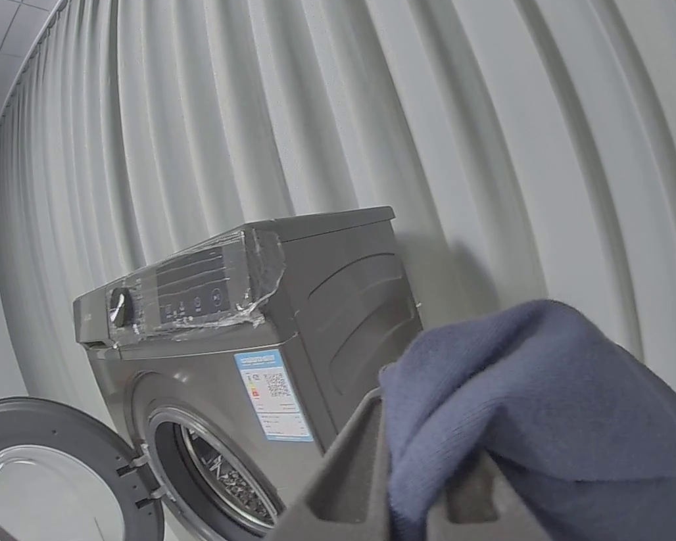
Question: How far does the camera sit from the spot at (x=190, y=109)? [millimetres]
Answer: 1074 mm

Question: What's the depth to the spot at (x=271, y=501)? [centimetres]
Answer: 44.7 cm

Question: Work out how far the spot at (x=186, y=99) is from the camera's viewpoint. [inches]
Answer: 42.2 in

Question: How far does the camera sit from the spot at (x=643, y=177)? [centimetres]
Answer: 53.3 cm

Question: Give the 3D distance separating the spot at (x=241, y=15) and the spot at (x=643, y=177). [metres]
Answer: 1.303 m

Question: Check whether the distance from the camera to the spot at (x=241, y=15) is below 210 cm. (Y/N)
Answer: Y

